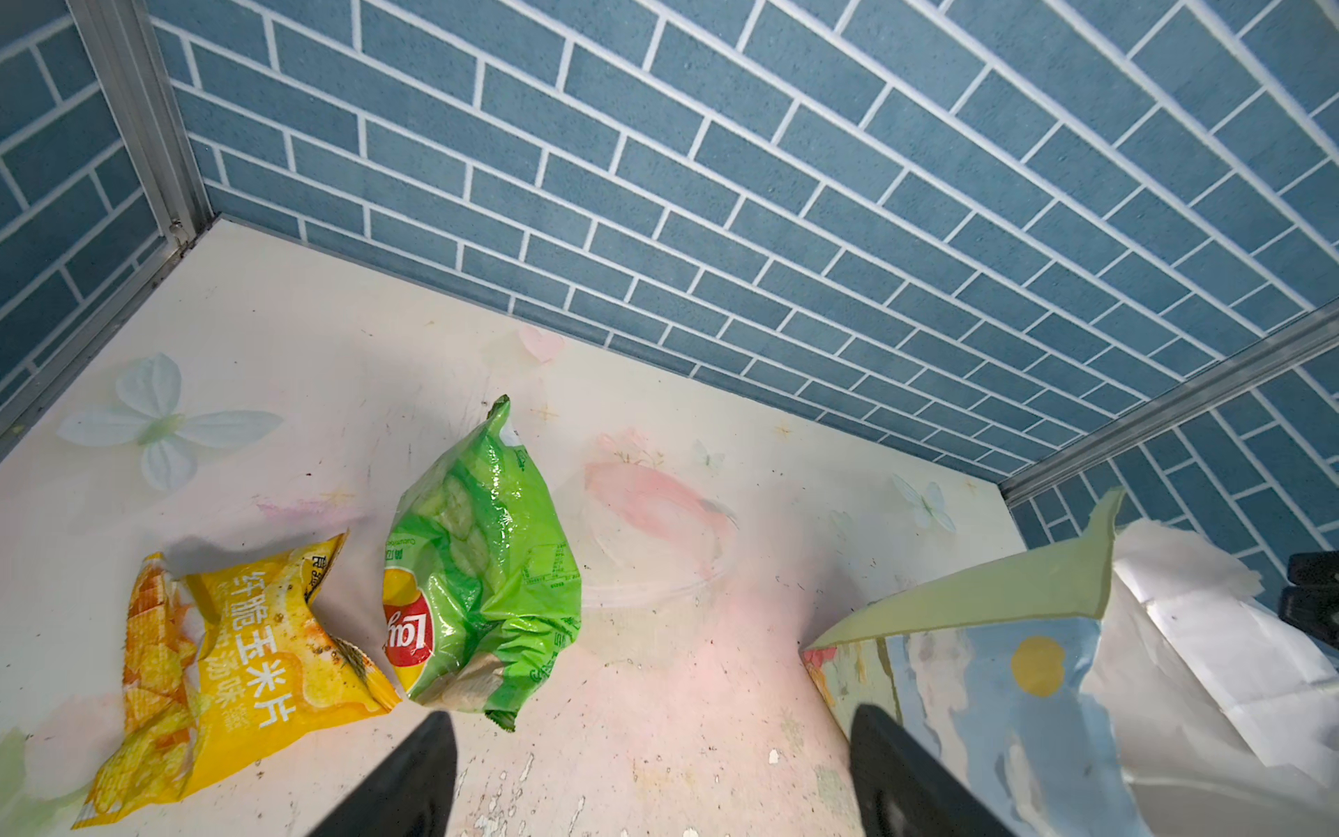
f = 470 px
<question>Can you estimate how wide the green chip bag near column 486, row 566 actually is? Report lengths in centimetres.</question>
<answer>Something like 12.0 centimetres.</answer>
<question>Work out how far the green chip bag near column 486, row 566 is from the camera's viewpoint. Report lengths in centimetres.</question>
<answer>I'd say 27.3 centimetres.</answer>
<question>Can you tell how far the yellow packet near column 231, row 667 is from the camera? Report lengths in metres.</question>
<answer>About 0.250 metres.</answer>
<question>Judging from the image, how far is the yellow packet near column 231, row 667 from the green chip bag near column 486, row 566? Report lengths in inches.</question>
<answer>About 5.4 inches, straight-line.</answer>
